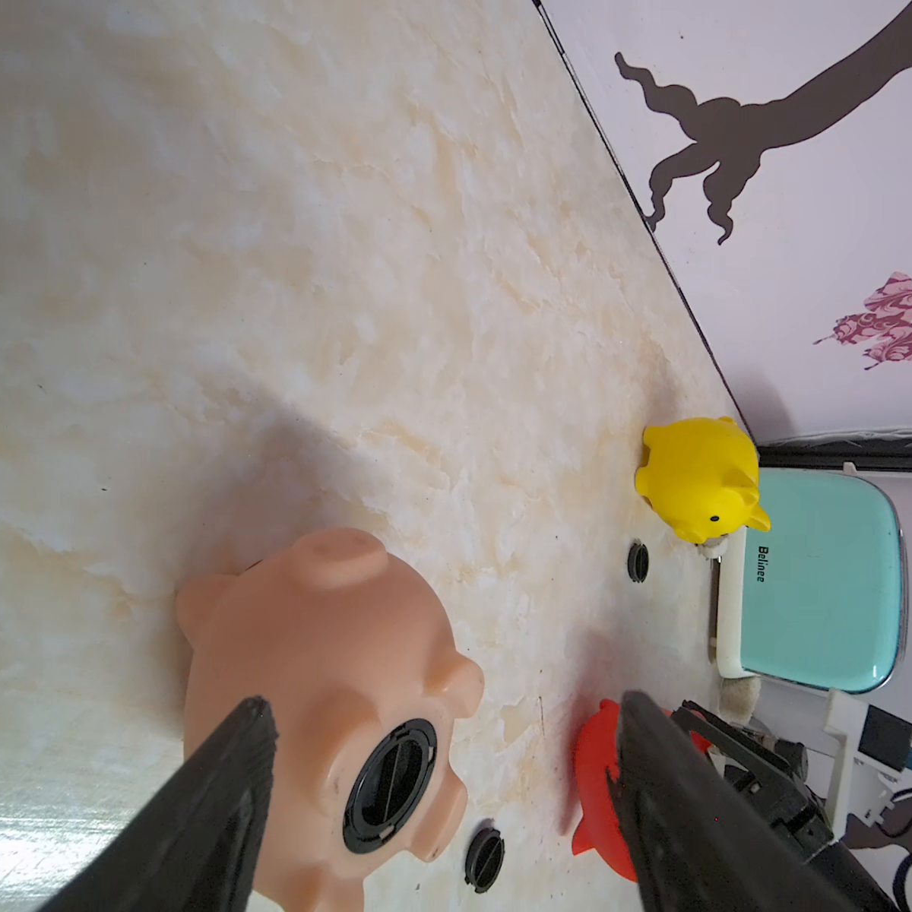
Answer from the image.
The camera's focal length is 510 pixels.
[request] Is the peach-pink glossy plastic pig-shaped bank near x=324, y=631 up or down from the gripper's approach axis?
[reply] down
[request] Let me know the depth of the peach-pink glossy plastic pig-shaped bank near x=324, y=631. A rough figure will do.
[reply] 17 centimeters
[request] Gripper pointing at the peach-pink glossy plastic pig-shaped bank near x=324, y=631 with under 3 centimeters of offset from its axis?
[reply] no
